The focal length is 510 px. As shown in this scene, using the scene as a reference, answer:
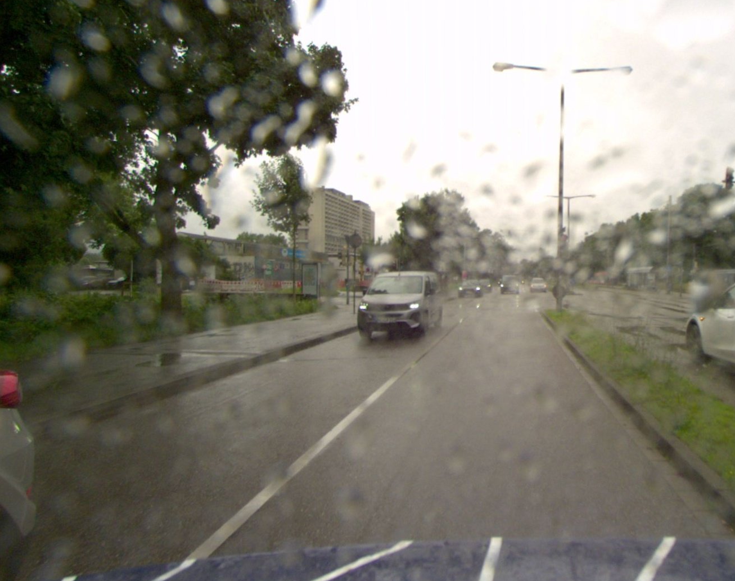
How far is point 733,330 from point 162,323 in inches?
547

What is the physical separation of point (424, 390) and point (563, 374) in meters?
2.43

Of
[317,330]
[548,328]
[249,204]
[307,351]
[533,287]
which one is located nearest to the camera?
[307,351]

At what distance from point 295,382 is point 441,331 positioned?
770 centimetres

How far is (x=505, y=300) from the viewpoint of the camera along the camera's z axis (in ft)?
117

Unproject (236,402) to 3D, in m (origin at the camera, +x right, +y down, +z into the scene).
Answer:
(-1.68, 1.56, 7.82)

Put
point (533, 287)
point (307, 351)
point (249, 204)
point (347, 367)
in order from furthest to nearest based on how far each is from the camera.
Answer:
point (533, 287), point (249, 204), point (307, 351), point (347, 367)

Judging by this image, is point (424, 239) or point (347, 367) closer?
point (347, 367)

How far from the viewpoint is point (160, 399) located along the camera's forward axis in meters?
8.12

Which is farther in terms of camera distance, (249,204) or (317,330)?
(249,204)

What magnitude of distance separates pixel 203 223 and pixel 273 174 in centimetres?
535

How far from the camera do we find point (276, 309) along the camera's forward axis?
828 inches

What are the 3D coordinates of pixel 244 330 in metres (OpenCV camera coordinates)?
(-3.50, 1.25, 17.26)

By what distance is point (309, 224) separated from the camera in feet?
79.0

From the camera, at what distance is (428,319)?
1410 cm

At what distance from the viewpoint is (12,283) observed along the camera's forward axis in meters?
33.1

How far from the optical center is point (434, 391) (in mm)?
7675

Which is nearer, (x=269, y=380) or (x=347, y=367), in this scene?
(x=269, y=380)

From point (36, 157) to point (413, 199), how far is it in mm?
47808

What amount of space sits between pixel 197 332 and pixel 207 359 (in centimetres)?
460

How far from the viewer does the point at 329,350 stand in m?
13.1

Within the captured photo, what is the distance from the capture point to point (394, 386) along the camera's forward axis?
8.18 m

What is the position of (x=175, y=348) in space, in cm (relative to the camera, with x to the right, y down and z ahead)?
(-413, 131, 1319)
